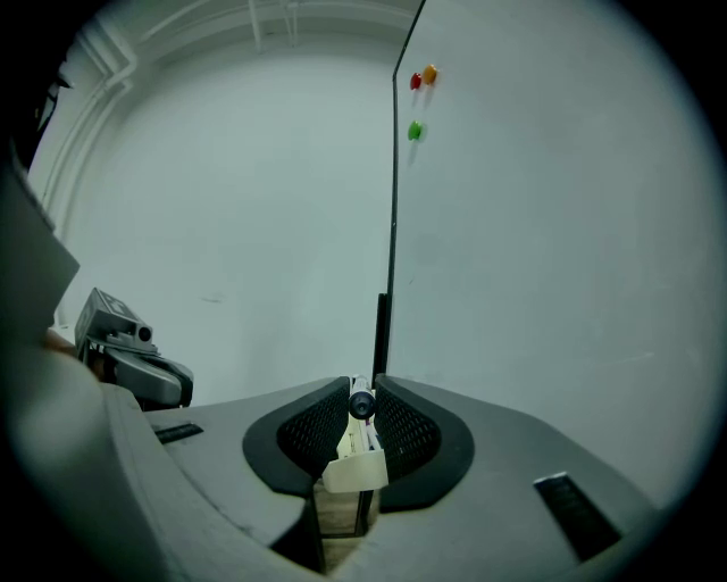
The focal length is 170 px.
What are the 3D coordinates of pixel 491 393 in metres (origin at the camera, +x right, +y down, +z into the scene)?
(0.069, 0.057, 0.072)

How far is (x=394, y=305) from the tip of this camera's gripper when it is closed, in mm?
154

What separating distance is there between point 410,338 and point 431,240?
10.8cm

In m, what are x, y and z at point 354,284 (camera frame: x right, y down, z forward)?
(-0.038, -0.019, 0.690)

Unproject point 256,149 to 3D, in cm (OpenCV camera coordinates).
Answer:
(-49.6, -64.3, 57.8)

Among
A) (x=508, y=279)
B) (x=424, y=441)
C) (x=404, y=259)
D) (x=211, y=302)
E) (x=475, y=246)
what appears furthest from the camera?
(x=211, y=302)

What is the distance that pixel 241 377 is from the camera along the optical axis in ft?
2.021

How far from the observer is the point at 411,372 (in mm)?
173

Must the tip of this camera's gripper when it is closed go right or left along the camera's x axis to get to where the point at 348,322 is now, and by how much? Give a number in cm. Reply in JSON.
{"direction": "left", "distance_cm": 5.9}

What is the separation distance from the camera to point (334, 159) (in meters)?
0.648

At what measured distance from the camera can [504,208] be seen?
0.072 metres

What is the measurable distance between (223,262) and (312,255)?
38.6 centimetres

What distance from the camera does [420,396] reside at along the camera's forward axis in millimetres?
74

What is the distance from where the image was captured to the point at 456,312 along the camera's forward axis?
0.113 m

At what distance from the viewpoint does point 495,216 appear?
3.09 inches

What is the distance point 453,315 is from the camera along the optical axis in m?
0.116

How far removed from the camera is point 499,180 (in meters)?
0.072

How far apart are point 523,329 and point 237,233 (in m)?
0.833

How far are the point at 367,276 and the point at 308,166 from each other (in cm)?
54.7

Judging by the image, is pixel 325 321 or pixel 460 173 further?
pixel 325 321

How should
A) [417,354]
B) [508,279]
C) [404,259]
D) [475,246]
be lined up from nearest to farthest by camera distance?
1. [508,279]
2. [475,246]
3. [417,354]
4. [404,259]

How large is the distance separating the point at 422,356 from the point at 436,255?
3.81 inches

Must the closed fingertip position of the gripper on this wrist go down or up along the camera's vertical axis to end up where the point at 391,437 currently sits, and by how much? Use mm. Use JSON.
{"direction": "down", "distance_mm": 29}

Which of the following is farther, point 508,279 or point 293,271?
point 293,271

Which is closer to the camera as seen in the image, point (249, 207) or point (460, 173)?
point (460, 173)

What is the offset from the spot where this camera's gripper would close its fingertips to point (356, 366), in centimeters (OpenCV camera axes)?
(-2.9, 28.1, 60.0)

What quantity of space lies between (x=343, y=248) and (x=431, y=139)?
556 mm
